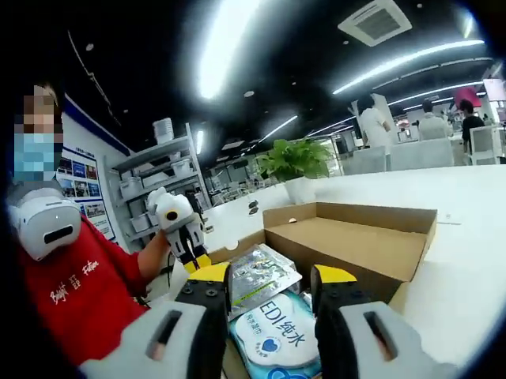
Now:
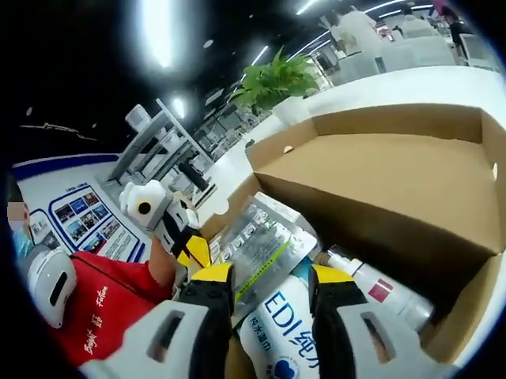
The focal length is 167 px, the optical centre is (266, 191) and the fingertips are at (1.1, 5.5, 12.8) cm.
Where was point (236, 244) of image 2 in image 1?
[239, 272]
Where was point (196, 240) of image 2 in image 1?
[205, 258]
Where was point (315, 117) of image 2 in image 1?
[319, 202]
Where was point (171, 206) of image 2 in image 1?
[192, 224]
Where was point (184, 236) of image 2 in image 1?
[196, 251]
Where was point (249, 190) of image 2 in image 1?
[256, 240]
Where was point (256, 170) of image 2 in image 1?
[266, 228]
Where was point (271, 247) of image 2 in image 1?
[268, 277]
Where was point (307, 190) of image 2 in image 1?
[300, 248]
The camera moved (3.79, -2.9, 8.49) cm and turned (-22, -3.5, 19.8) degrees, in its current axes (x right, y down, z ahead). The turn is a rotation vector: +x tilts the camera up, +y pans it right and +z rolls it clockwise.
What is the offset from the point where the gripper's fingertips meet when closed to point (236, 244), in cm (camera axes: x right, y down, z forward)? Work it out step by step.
In image 1: (239, 272)
Lens distortion: too large to triangulate
Depth by eye: about 18.9 cm
Right of the camera: about -3.5 cm
Down from the camera: about 6.3 cm
Offset = (right, down, depth) - fingertips = (-3.5, 6.3, 18.9) - (1.1, 5.5, 12.8) = (-4.6, 0.8, 6.1) cm
Would the fingertips close on that exact spot? no
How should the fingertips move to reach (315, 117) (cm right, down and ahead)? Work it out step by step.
In image 1: (319, 202)
Lens distortion: small
Without the rotation = (319, 202) rotated by (22, 3.5, -19.8) degrees = (324, 114)
Disparity in x = 324 - 315 = 9 px, too small to triangulate
Depth by eye: about 28.0 cm
Right of the camera: about 9.1 cm
Down from the camera: about -14.0 cm
Offset = (right, down, depth) - fingertips = (9.1, -14.0, 28.0) - (1.1, 5.5, 12.8) = (8.0, -19.5, 15.2) cm
Would the fingertips close on that exact spot? no
